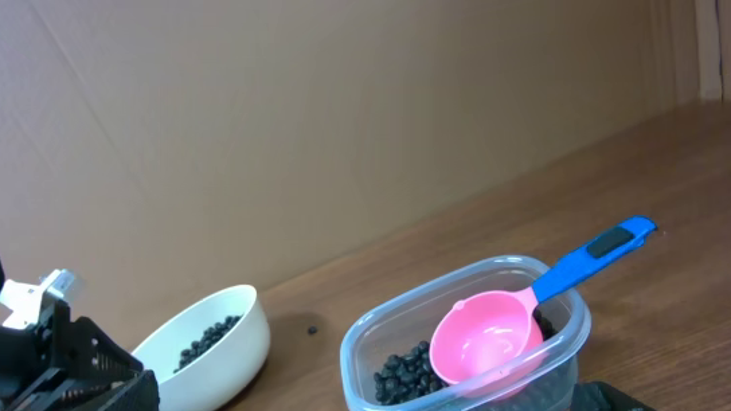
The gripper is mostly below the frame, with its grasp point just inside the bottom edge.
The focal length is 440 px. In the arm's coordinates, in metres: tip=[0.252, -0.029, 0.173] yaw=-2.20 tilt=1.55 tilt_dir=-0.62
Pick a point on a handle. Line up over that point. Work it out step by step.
Handle: pixel (582, 262)
Spot straight below the gripper: below the image
Offset right in the image: about 0.096 m
Offset up in the image: about 0.160 m
Image right, in the arm's axes = (cos(yaw), sin(yaw)) = (cos(-2.20), sin(-2.20)) = (-0.589, -0.808)
Image up, in the arm's axes = (-sin(yaw), cos(yaw)) = (0.808, -0.589)
Move = offset right * image right + offset up * image up = 0.096 * (-0.589, -0.808) + 0.160 * (0.808, -0.589) = (0.073, -0.172) m
Target = tip + move = (0.252, -0.029) + (0.073, -0.172) = (0.325, -0.201) m
Length of the move = sqrt(0.073^2 + (-0.172)^2) = 0.187 m
Lined up to begin with (within 0.02 m)? 0.187 >= 0.02, so no
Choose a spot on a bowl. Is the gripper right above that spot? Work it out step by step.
Bowl: pixel (196, 388)
Spot straight below the gripper: below the image
Offset right in the image: about -0.230 m
Offset up in the image: about 0.225 m
Image right, in the arm's axes = (cos(yaw), sin(yaw)) = (cos(-2.20), sin(-2.20)) = (-0.589, -0.808)
Image up, in the arm's axes = (-sin(yaw), cos(yaw)) = (0.808, -0.589)
Move = offset right * image right + offset up * image up = -0.230 * (-0.589, -0.808) + 0.225 * (0.808, -0.589) = (0.317, 0.053) m
Target = tip + move = (0.252, -0.029) + (0.317, 0.053) = (0.569, 0.024) m
Length of the move = sqrt(0.317^2 + 0.053^2) = 0.321 m
Lined up (within 0.02 m)? 0.321 >= 0.02, so no
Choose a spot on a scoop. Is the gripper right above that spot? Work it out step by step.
Scoop: pixel (487, 331)
Spot straight below the gripper: below the image
Offset right in the image: about 0.029 m
Offset up in the image: about 0.176 m
Image right, in the arm's axes = (cos(yaw), sin(yaw)) = (cos(-2.20), sin(-2.20)) = (-0.589, -0.808)
Image up, in the arm's axes = (-sin(yaw), cos(yaw)) = (0.808, -0.589)
Move = offset right * image right + offset up * image up = 0.029 * (-0.589, -0.808) + 0.176 * (0.808, -0.589) = (0.125, -0.127) m
Target = tip + move = (0.252, -0.029) + (0.125, -0.127) = (0.377, -0.156) m
Length of the move = sqrt(0.125^2 + (-0.127)^2) = 0.178 m
Lined up (within 0.02 m)? 0.178 >= 0.02, so no
